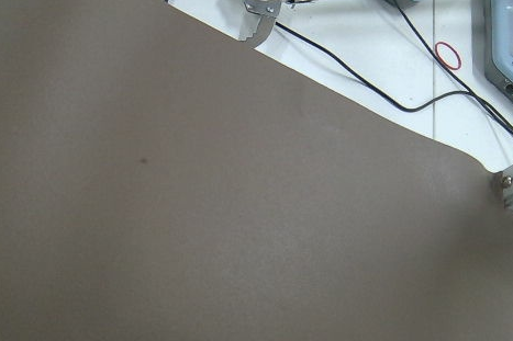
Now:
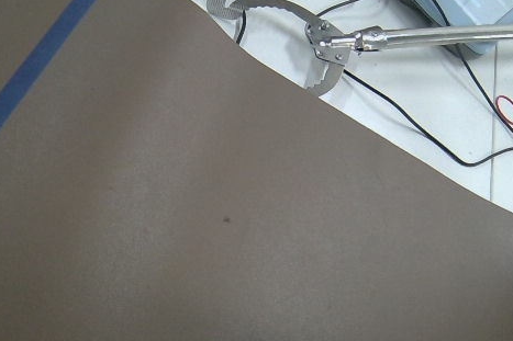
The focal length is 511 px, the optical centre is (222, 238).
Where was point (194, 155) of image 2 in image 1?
[107, 99]
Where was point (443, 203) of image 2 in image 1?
[370, 137]
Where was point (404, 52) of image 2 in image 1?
[339, 3]
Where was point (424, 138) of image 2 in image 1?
[363, 86]
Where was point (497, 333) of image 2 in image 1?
[429, 258]
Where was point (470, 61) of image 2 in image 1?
[407, 10]
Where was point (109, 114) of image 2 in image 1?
[12, 62]
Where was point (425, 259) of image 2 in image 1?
[353, 191]
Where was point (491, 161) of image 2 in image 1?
[432, 106]
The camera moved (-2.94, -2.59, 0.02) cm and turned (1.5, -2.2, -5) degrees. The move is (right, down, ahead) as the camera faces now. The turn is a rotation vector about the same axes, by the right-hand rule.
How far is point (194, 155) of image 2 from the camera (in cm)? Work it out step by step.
Same point in image 1: (107, 99)
Lens distortion: small
Corrected for the turn = (107, 99) rotated by (-1.5, 2.2, 5) degrees = (140, 106)
Parallax in x = 140 - 194 = -54 px
Pixels from centre = 140 - 222 = -82 px
Depth = (focal length * move right - pixels from centre * move ahead) / parallax = (511 * (-2.94) - (-82) * 0.02) / (-54) = (-1502.34 - (-1.64)) / (-54) = -1500.7 / (-54) = 27.8 cm
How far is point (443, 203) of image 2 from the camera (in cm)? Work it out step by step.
Same point in image 1: (370, 137)
Lens distortion: small
Corrected for the turn = (370, 137) rotated by (-1.5, 2.2, 5) degrees = (399, 164)
Parallax in x = 399 - 443 = -44 px
Pixels from centre = 399 - 222 = 177 px
Depth = (focal length * move right - pixels from centre * move ahead) / parallax = (511 * (-2.94) - 177 * 0.02) / (-44) = (-1502.34 - 3.54) / (-44) = -1505.88 / (-44) = 34.2 cm
